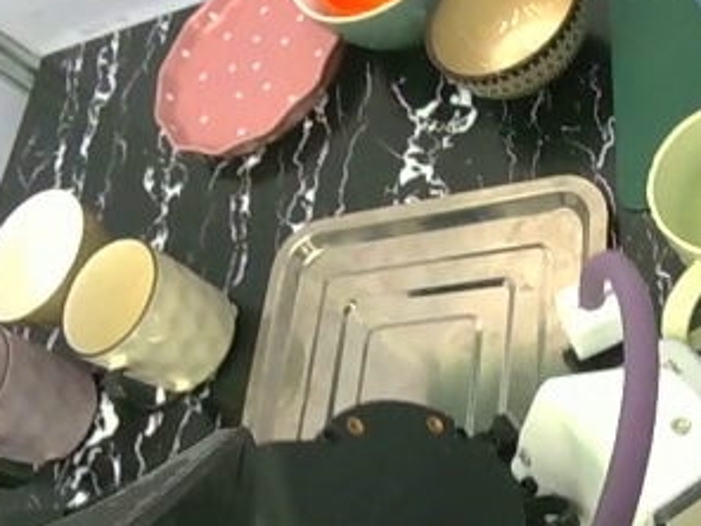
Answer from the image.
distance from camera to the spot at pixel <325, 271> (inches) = 26.7
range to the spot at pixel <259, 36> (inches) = 32.9
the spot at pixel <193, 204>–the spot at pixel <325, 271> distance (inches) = 6.8
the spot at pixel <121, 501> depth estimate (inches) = 4.6
